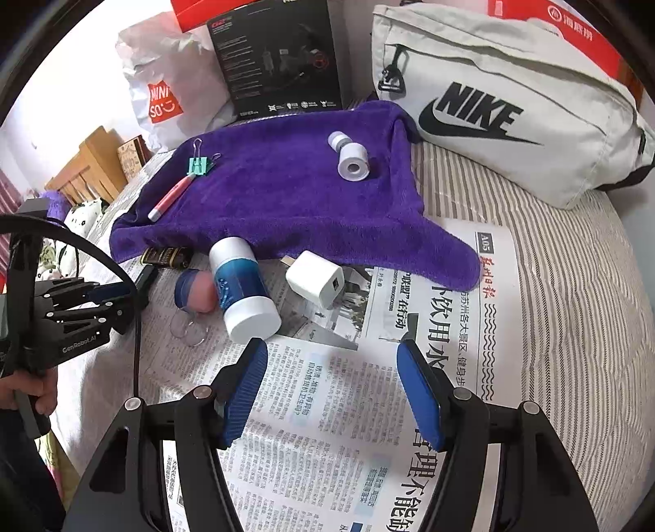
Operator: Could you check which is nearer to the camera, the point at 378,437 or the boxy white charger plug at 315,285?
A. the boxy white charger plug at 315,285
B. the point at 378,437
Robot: B.
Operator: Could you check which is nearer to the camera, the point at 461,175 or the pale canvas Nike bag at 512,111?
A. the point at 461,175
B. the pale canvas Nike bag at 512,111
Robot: B.
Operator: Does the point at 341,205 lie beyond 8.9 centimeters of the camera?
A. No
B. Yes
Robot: B.
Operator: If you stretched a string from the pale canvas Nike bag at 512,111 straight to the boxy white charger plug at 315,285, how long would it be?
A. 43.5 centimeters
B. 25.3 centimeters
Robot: B.
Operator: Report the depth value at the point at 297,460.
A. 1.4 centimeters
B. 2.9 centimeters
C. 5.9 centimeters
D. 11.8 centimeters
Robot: D.
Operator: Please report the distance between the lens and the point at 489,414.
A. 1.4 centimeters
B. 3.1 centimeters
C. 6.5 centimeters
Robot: C.
